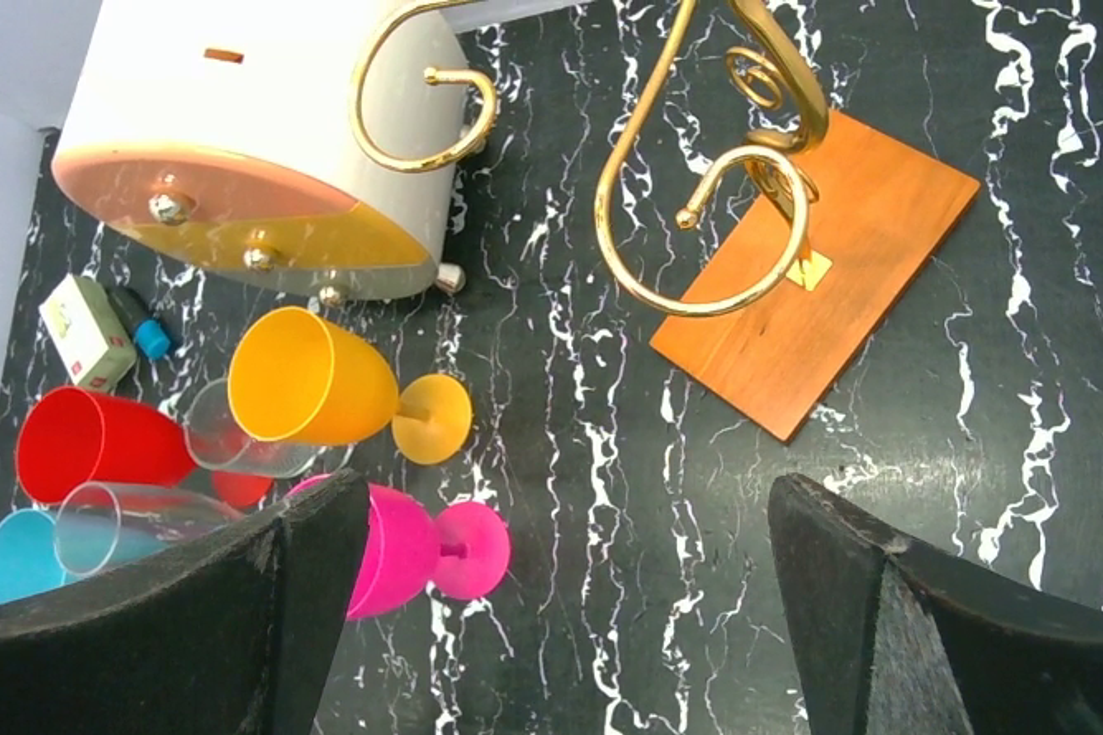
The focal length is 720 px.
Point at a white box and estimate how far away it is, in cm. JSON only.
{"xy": [88, 334], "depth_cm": 69.3}
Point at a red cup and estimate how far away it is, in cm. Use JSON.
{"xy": [108, 428], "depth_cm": 48.0}
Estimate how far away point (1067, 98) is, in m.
0.472
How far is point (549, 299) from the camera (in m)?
0.574
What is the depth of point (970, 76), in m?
0.497
